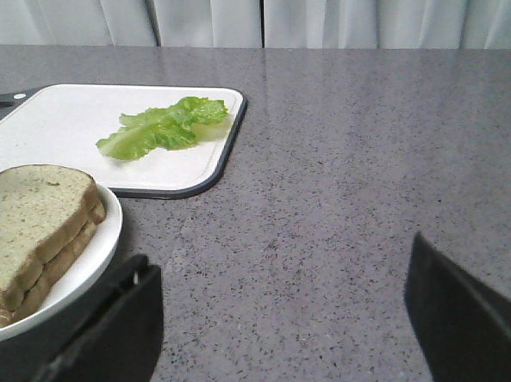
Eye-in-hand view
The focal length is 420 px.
To tow the lettuce toward the nearer side edge of the picture, do you pull it right?
(A) yes (B) no
B
Would an arrow drawn from the gripper pointing toward the lettuce aim to the right or left?
(A) right (B) left
B
